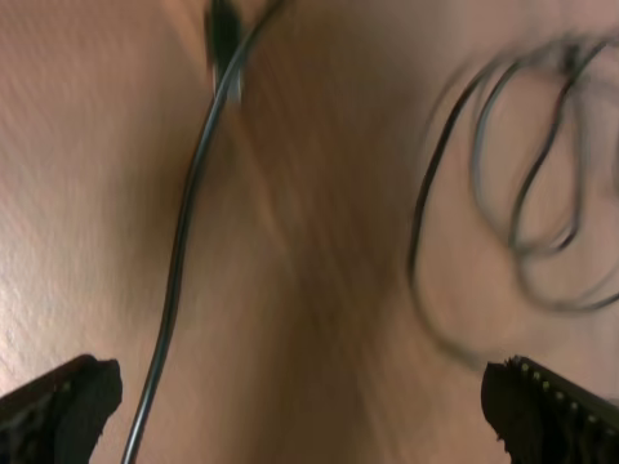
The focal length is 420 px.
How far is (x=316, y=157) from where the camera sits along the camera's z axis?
21.6 centimetres

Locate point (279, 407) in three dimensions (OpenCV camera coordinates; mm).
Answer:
(-16, 93, 220)

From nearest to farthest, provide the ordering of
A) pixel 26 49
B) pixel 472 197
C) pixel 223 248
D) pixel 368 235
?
pixel 26 49 → pixel 223 248 → pixel 368 235 → pixel 472 197

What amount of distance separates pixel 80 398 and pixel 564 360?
367 millimetres

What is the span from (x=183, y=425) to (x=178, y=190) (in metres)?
0.111

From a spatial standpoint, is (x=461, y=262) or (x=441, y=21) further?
(x=461, y=262)

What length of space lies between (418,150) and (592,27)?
0.634 ft

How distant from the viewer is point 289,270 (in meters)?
0.215

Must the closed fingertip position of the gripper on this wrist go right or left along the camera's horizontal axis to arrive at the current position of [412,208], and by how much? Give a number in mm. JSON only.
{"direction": "right", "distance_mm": 63}

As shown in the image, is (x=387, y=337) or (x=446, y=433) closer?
(x=387, y=337)

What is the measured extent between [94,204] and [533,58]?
0.947 feet

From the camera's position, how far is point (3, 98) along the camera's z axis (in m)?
0.152

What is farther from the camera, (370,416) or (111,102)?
(370,416)

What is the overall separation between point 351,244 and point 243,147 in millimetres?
79

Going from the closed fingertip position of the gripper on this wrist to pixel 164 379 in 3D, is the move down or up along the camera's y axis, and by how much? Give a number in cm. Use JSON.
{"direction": "down", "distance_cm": 3.4}

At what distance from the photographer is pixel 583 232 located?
13.17 inches

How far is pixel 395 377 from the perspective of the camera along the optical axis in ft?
0.839

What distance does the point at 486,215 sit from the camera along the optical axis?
0.280 metres

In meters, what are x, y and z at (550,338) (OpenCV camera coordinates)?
(0.188, 0.083, 0.327)

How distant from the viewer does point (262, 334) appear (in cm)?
21.1

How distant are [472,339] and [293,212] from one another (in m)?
0.163

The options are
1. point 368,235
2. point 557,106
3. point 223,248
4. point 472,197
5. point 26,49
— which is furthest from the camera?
point 557,106

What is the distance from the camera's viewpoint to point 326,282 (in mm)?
226

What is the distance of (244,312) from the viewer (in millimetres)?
205

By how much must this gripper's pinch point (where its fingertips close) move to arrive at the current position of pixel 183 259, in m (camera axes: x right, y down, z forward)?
(-0.055, -0.021, 0.094)

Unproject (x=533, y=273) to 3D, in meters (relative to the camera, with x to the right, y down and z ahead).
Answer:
(0.165, 0.031, 0.310)

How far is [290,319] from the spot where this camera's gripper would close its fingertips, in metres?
0.123
